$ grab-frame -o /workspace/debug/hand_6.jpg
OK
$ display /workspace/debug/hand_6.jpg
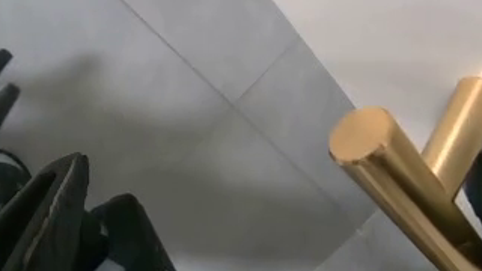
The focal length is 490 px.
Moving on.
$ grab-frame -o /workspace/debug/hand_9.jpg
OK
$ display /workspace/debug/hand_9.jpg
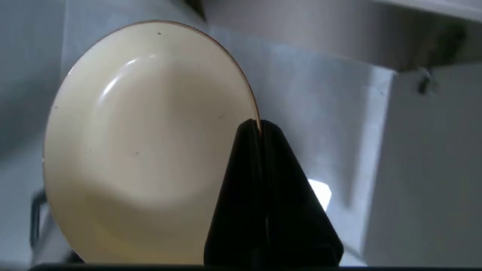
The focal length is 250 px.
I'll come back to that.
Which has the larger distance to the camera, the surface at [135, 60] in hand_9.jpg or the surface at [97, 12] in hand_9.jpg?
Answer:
surface at [97, 12] in hand_9.jpg
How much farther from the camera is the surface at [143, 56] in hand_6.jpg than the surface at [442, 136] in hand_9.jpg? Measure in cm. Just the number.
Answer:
30.3
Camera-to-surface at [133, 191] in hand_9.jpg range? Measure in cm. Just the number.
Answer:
17.2
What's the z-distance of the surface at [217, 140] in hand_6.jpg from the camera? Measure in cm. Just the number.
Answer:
70.3
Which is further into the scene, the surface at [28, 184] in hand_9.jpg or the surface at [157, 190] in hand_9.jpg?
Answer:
surface at [28, 184] in hand_9.jpg
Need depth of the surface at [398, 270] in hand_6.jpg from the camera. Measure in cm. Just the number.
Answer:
81.9
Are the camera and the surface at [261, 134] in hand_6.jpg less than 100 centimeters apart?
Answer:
yes
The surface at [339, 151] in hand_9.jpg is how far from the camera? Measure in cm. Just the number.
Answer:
63.4
